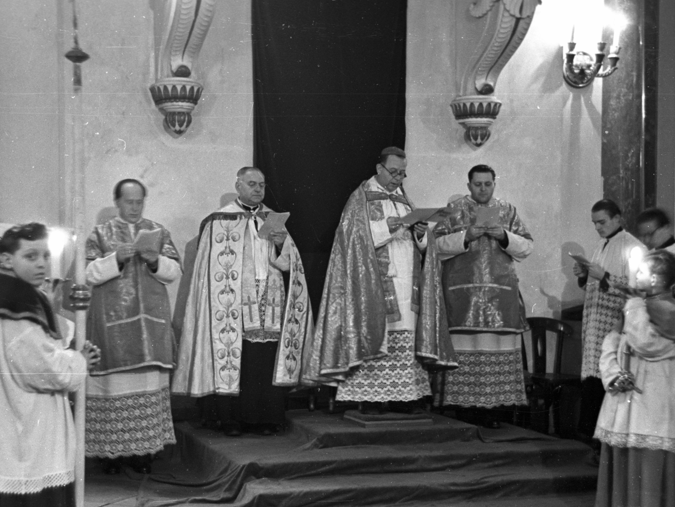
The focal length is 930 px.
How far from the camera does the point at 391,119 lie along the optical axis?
6.29 meters

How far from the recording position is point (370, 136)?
20.5ft

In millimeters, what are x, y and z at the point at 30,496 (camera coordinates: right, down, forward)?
(-1209, 957, 3633)

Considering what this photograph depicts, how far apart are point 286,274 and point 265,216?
1.34ft

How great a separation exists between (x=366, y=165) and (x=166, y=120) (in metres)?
1.34

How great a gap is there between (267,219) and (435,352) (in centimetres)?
134

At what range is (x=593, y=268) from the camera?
18.3 ft

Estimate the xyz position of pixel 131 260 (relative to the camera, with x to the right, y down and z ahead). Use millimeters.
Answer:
(-1250, 41, 5621)

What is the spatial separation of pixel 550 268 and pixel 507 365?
758mm

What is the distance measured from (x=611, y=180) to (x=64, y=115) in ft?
10.7

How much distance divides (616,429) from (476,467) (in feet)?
3.85

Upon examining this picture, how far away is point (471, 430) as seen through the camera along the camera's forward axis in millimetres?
5674

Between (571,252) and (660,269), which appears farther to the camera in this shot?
(571,252)

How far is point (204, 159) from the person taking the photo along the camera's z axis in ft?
20.1

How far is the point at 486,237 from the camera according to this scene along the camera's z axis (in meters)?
6.23

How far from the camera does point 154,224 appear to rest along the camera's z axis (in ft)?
19.1

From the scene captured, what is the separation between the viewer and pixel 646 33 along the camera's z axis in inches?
221

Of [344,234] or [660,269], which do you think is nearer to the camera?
[660,269]

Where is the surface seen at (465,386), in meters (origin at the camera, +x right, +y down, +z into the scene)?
(0.85, 0.88, 6.18)

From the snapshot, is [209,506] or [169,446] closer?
[209,506]

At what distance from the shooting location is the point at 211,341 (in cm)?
589
